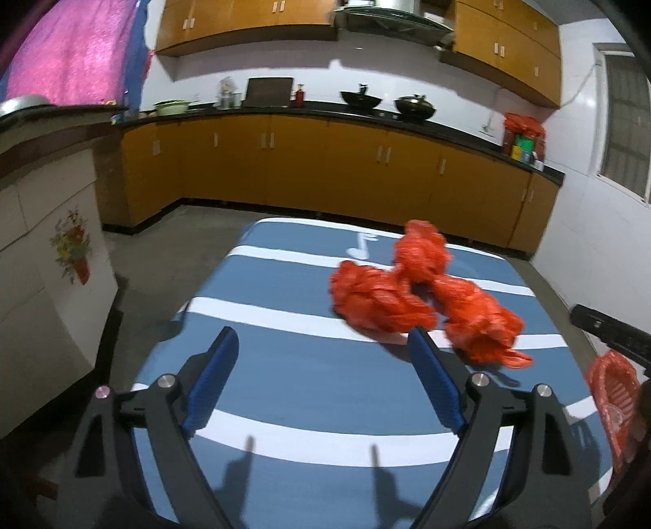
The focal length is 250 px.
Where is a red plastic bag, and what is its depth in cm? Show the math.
Position in the image: (369, 298)
Endpoints: (375, 330), (390, 274)
Size in pixels = sqrt((390 - 375)**2 + (330 - 274)**2) = 58 px
Real size ~ 6.0 cm
Depth = focal length * real size / size in pixels = 250 * 6.0 / 58 = 25.9 cm
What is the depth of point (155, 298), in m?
0.937
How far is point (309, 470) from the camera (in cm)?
13.6
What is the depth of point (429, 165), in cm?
145.8
